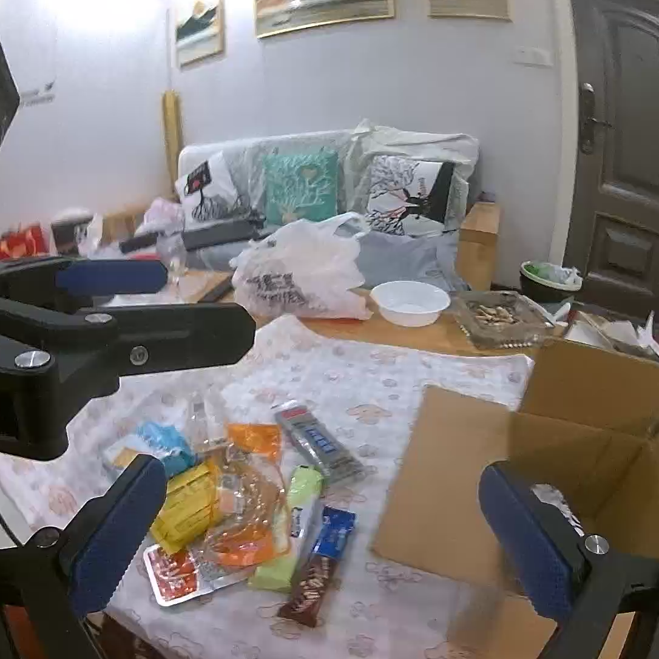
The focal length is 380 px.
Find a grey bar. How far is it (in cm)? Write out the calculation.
Position in the image: (321, 439)
Edges: (300, 456), (329, 431)
Size in pixels = sqrt((329 - 300)^2 + (456 - 431)^2) = 38 px
Real size: about 4.3 cm
Depth = focal length * real size / size in pixels = 380 * 4.3 / 38 = 43.0 cm
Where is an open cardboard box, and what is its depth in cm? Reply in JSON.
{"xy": [594, 457], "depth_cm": 24.6}
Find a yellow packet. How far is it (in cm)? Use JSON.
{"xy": [187, 499], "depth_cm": 32.1}
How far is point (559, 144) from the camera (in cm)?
125.6
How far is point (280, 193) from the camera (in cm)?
172.2
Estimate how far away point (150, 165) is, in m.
2.030
